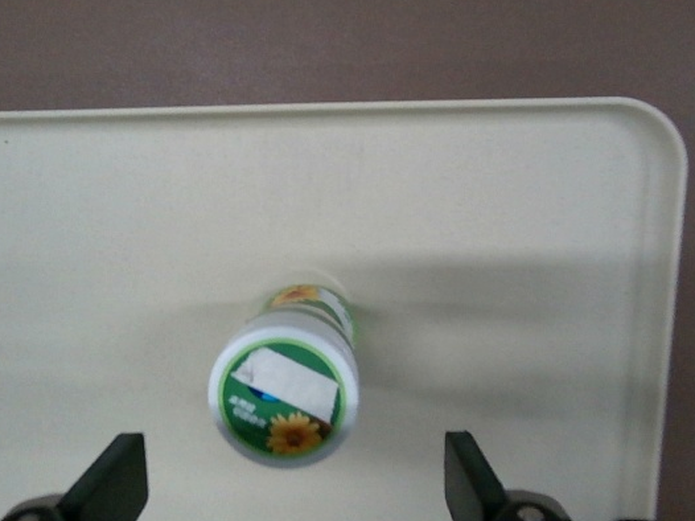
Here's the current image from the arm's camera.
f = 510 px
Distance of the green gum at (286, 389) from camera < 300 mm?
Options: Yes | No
Yes
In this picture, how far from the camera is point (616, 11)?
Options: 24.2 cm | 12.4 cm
24.2 cm
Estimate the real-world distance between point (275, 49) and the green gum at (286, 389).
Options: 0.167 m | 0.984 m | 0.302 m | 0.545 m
0.167 m
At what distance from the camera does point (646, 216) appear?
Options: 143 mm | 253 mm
253 mm
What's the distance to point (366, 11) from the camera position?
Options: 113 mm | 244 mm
244 mm
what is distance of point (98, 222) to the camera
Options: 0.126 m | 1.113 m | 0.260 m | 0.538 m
0.260 m
